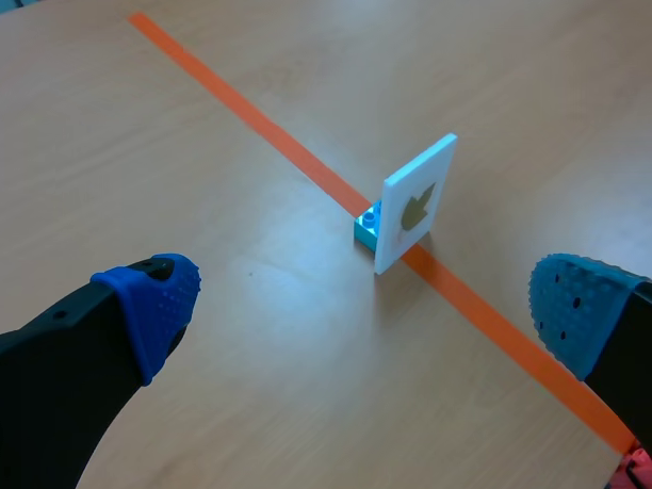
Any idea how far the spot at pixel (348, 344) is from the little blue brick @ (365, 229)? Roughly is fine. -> about 8 centimetres
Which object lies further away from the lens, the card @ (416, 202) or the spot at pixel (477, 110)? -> the spot at pixel (477, 110)
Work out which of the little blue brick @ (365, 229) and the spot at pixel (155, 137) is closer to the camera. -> the little blue brick @ (365, 229)
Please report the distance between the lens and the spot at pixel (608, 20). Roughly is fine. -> about 45 centimetres
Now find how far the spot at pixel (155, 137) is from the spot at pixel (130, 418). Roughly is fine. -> about 22 centimetres
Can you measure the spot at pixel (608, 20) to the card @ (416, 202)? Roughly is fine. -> about 39 centimetres
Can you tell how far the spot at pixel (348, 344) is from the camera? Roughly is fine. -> about 27 centimetres
